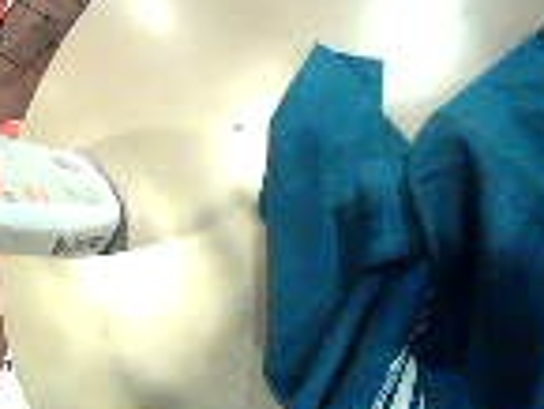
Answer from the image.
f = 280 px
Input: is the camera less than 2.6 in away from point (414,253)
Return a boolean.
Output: false
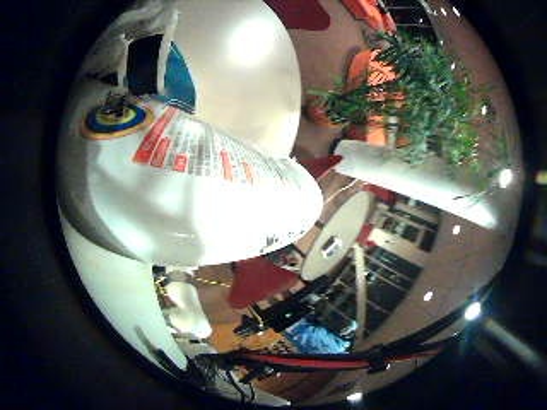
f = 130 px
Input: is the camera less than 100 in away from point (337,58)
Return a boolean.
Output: true
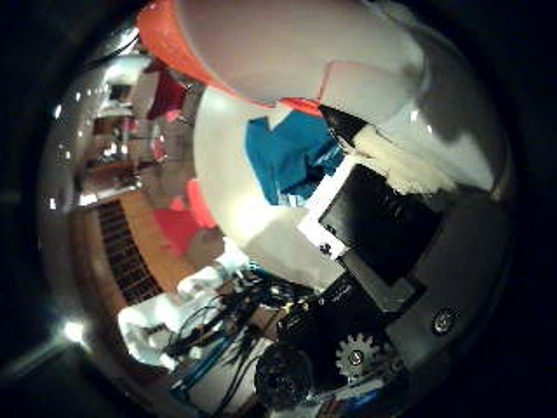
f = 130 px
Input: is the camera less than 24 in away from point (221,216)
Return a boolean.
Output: true
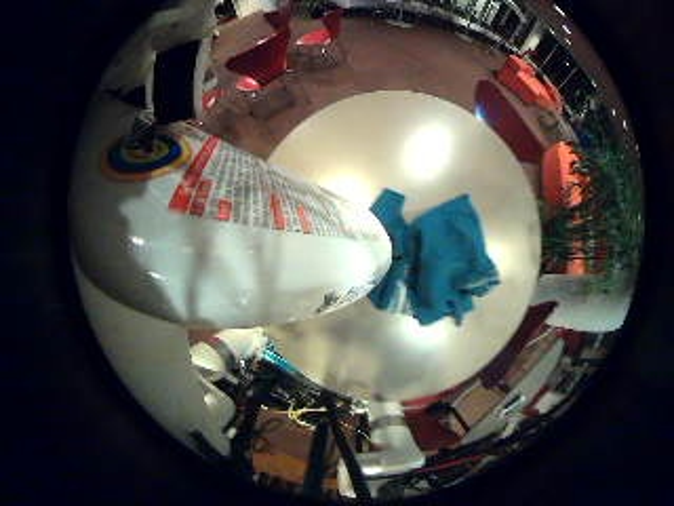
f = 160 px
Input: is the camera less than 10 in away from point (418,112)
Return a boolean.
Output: false
